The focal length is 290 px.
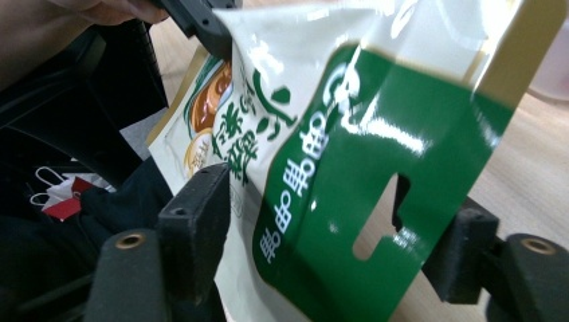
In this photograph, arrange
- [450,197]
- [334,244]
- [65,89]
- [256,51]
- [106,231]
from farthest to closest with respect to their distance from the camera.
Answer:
[65,89], [106,231], [256,51], [334,244], [450,197]

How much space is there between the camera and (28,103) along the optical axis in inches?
12.24

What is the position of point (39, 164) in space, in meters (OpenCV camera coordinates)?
(-0.867, 0.012, 1.025)

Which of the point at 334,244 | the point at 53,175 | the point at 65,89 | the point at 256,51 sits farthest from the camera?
the point at 53,175

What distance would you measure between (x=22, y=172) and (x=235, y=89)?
1221 mm

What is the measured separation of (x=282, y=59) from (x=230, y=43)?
0.038 m

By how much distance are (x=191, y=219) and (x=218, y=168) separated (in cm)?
2.9

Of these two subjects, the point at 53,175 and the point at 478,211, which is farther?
the point at 53,175

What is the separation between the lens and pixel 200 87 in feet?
0.543

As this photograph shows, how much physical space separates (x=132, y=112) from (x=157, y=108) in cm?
10.5

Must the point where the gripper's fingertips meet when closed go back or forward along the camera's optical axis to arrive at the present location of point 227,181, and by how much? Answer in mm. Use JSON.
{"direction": "back", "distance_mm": 21}

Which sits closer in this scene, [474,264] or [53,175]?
[474,264]

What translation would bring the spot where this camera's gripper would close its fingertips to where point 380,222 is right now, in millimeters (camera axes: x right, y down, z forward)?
(40, 24, 34)

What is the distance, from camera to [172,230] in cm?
6.5

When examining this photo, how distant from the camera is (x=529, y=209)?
12.8 cm

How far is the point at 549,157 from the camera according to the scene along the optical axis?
0.447 ft

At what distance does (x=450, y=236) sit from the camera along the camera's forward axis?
7.0 cm

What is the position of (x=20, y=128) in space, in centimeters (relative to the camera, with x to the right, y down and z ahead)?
(-30.4, -3.8, 33.4)

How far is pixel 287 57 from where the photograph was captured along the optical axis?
10.7cm

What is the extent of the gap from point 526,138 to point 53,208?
1.229 meters

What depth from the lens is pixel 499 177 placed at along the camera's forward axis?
14.0cm

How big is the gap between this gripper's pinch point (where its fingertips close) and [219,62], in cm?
8.4

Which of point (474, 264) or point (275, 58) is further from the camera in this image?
point (275, 58)

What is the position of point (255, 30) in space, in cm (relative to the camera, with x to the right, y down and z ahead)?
(-1.1, -5.1, 11.4)

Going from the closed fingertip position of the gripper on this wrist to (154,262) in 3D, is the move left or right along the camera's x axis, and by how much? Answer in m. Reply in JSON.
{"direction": "left", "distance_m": 0.034}

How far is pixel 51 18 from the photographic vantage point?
242 mm
